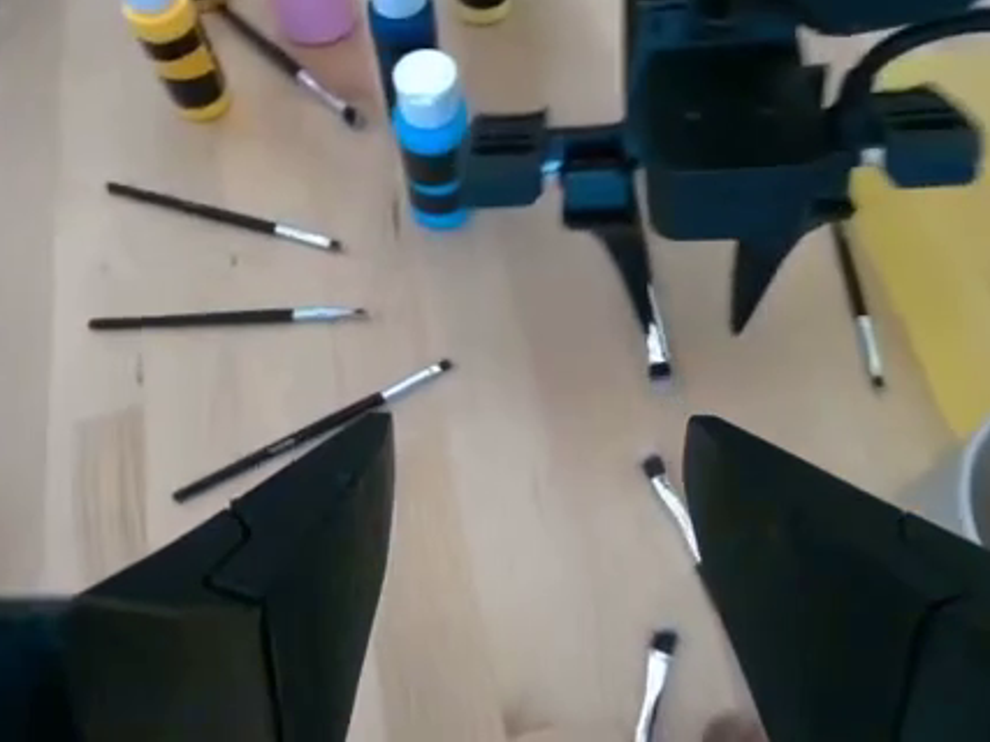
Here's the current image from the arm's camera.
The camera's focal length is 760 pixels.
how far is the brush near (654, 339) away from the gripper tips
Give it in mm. 254
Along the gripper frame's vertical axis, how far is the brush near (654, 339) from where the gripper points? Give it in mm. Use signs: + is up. -77
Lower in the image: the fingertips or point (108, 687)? point (108, 687)
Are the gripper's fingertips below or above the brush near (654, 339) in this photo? below
